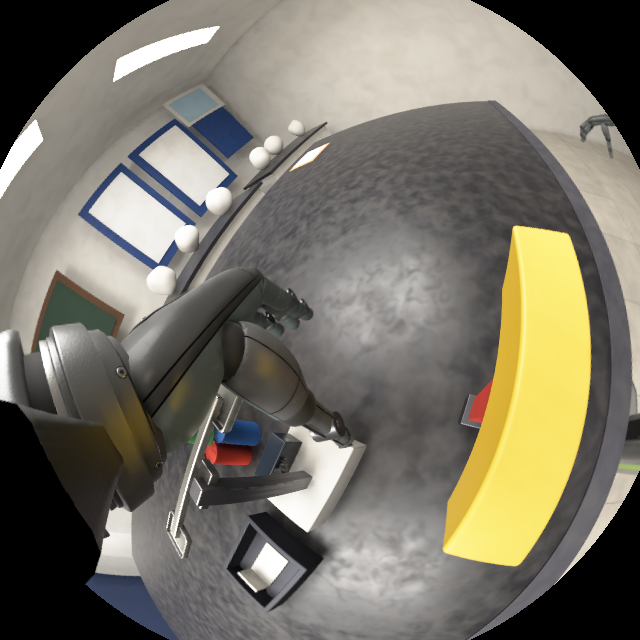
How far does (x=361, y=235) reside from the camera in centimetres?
48.9

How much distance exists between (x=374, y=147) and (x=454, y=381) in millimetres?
1009

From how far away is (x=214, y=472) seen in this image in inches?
5.55

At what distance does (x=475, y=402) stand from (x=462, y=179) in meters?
0.56

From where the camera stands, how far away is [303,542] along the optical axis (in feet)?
0.74

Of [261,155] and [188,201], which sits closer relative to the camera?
[261,155]

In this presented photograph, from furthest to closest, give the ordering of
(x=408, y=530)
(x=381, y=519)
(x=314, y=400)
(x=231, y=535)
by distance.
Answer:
(x=231, y=535), (x=381, y=519), (x=408, y=530), (x=314, y=400)

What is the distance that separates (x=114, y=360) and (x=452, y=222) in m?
0.51

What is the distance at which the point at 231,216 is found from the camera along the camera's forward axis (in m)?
1.83

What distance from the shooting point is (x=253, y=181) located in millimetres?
2276

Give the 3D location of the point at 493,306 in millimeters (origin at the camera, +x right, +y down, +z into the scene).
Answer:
(267, -21, 252)

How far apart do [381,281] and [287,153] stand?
111.24 inches

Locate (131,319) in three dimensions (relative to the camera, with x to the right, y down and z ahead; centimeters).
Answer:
(-303.7, -0.8, 249.0)

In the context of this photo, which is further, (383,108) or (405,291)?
(383,108)

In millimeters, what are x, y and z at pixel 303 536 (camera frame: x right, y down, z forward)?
(-29, 375, 232)

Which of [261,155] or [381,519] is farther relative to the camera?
[261,155]

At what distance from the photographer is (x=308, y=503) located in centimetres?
22.3

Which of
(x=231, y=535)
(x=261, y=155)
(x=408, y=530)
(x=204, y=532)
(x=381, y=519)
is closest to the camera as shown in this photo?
(x=408, y=530)

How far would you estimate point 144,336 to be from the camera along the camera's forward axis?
0.177 ft

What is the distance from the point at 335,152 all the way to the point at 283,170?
1.65m

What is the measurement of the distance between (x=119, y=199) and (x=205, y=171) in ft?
5.00

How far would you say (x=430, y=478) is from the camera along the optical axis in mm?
201

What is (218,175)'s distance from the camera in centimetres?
282.7
